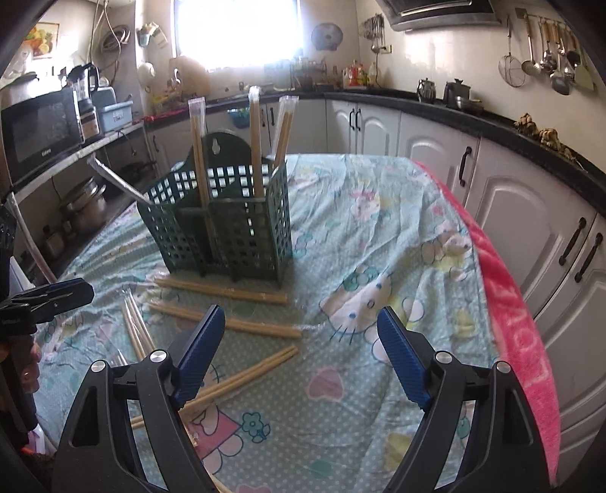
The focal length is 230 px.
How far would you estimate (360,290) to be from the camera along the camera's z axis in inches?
9.78

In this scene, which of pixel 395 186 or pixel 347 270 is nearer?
pixel 347 270

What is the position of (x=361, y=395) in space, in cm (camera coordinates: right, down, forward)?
(4.9, 12.1, 16.0)

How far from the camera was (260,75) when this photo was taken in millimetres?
1570

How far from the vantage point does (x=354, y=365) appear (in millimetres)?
184

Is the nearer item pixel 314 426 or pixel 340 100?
pixel 314 426

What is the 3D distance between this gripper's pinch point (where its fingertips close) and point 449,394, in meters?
0.091

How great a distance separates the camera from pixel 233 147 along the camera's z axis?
24.5 cm

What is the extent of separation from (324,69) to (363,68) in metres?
0.347

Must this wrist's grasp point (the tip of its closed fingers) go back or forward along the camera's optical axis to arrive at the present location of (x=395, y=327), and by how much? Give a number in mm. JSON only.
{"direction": "back", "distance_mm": 36}

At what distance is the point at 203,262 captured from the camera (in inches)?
10.81

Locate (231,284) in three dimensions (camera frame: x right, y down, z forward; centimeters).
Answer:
(-8.5, 4.3, 27.2)

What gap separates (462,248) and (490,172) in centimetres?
38.6

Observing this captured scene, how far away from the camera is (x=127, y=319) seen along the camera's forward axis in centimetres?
22.2

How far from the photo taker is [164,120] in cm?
116.2

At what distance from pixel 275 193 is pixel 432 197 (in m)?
0.329

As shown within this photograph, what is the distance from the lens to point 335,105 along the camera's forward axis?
129.1 centimetres

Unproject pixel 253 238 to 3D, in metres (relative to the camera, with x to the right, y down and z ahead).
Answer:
(-0.048, -0.011, 0.230)

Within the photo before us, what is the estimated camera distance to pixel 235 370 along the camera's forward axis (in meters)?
0.185

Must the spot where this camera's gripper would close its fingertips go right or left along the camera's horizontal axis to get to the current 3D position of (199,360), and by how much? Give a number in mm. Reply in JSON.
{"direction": "left", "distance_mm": 41}

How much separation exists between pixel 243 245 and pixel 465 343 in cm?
25.5

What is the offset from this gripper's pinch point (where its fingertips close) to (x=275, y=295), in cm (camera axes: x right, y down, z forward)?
(-2.9, 1.3, 11.9)

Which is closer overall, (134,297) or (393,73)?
(134,297)

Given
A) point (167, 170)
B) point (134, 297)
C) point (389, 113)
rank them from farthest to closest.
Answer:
1. point (167, 170)
2. point (389, 113)
3. point (134, 297)

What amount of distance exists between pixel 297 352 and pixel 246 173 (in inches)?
8.02

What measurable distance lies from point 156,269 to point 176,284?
6.4 centimetres

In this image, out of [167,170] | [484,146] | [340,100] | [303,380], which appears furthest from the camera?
[167,170]
